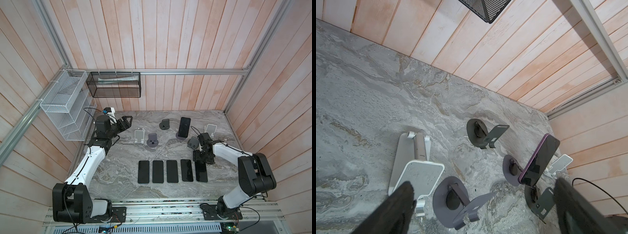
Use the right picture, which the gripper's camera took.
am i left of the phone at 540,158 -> yes
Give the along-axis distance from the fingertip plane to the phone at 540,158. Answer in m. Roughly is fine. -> 0.26
